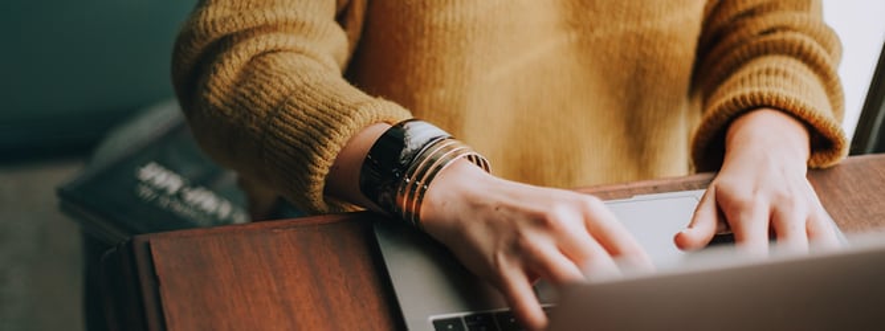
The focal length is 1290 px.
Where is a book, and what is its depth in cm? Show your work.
Pixel: (151, 182)
Edges: (58, 187), (235, 176)
Size in the image = sqrt((235 - 58)^2 + (187 - 176)^2) = 177 px
Actual size ≈ 21.3 cm
Distance from the camera = focal length * actual size / size in the image = 1290 * 21.3 / 177 = 155.2 cm
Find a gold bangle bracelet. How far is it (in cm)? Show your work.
Pixel: (429, 172)
Edges: (399, 208), (463, 143)
Size in the image = sqrt((463 - 399)^2 + (208 - 143)^2) = 91 px
Actual size ≈ 5.6 cm
Distance from the camera = focal length * actual size / size in the image = 1290 * 5.6 / 91 = 79.4 cm
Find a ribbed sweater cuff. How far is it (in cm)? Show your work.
Pixel: (778, 95)
Edges: (704, 114), (840, 105)
Size in the image = sqrt((840 - 704)^2 + (114 - 105)^2) = 136 px
Actual size ≈ 9.7 cm
Distance from the camera = focal length * actual size / size in the image = 1290 * 9.7 / 136 = 92.0 cm
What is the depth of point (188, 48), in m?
0.895
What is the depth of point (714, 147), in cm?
93.0
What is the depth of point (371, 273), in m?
0.756
